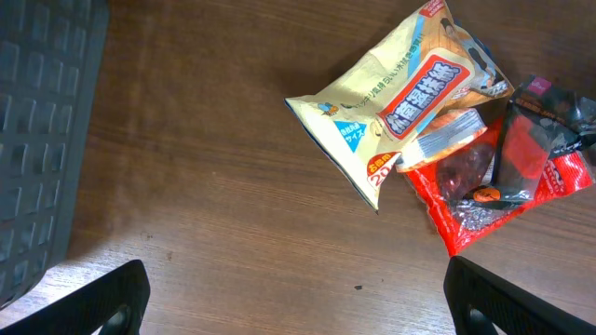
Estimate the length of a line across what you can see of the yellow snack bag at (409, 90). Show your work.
Real size ≈ 18.1 cm
Edge pixels: (328, 156), (473, 38)
Apparent size = √((473 − 328)² + (156 − 38)²) = 187 px
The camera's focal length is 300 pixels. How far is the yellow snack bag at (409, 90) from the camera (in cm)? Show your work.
Depth = focal length × real size ÷ apparent size = 300 × 18.1 ÷ 187 = 29.0 cm
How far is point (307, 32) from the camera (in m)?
0.326
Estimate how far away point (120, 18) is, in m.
0.328
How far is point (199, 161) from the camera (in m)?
0.335
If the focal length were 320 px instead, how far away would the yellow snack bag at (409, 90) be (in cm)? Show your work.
Depth = focal length × real size ÷ apparent size = 320 × 18.1 ÷ 187 = 31.0 cm
